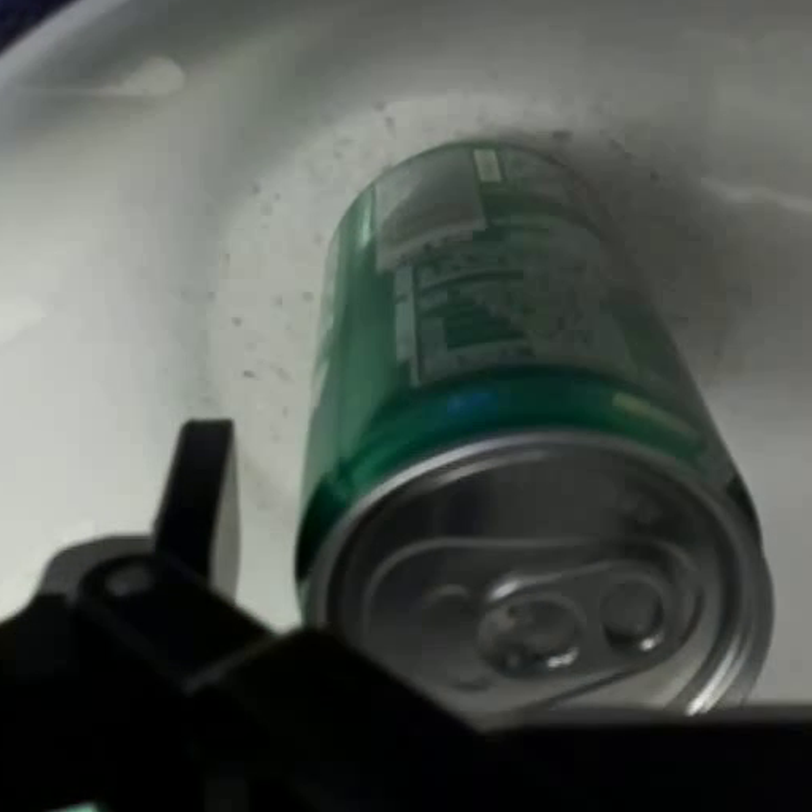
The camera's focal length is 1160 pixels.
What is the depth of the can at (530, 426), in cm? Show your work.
Actual size ≈ 5.0 cm
Edge pixels: (308, 436), (710, 418)
Size in the image = √((710 − 308)² + (436 − 418)²) = 402 px
Distance = focal length × actual size / size in the image = 1160 × 5.0 / 402 = 14.4 cm
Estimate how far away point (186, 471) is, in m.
0.141
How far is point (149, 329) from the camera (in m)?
0.232
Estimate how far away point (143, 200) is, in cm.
21.6
